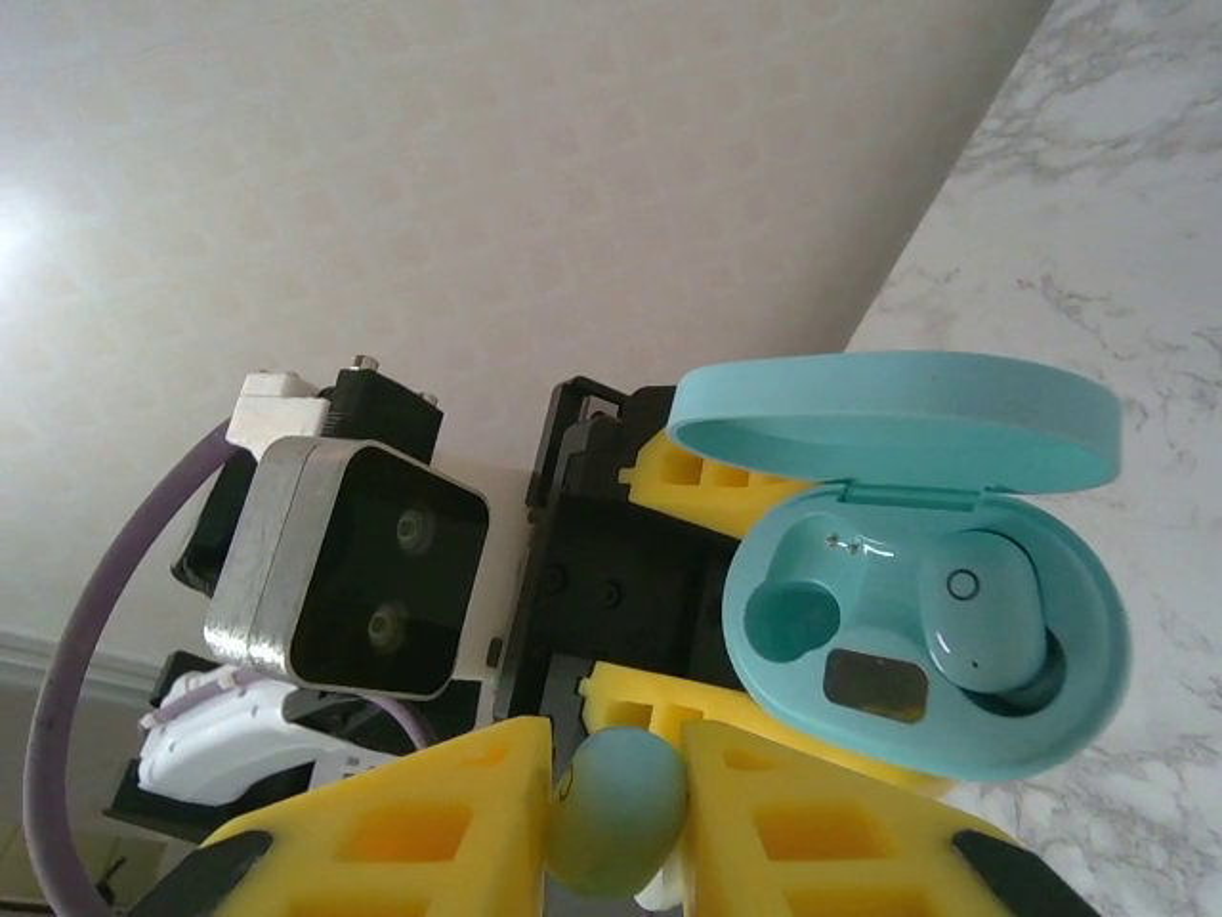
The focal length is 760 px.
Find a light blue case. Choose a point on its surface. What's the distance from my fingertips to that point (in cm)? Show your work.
Where the fingertips would meet: pixel (614, 750), depth ≈ 9.3 cm
Light blue case: pixel (913, 440), depth ≈ 9.3 cm
Forward = object depth − fingertip depth = 9.3 − 9.3 = 0.0 cm
Right of the fingertips ≈ 3.7 cm
Down from the fingertips ≈ -3.8 cm
Total distance = √(forward² + right² + down²) = √(0.0² + 3.7² + (-3.8)²) = 5.3 cm
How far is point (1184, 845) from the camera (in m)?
0.340
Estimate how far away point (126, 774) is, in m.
0.410
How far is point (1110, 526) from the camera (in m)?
0.420
